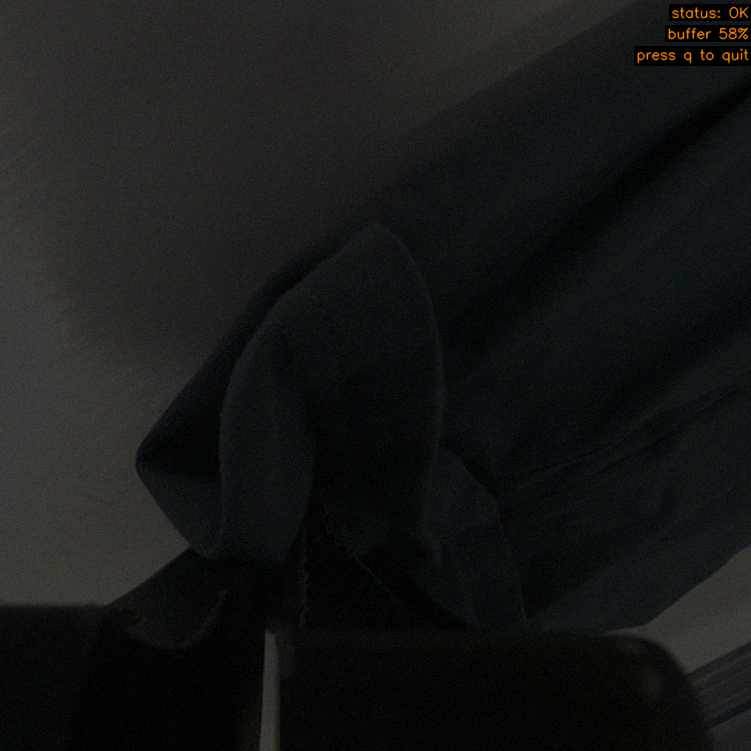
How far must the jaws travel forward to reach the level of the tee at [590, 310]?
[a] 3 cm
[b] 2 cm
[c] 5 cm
[c] 5 cm

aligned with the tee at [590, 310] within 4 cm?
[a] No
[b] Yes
[a] No

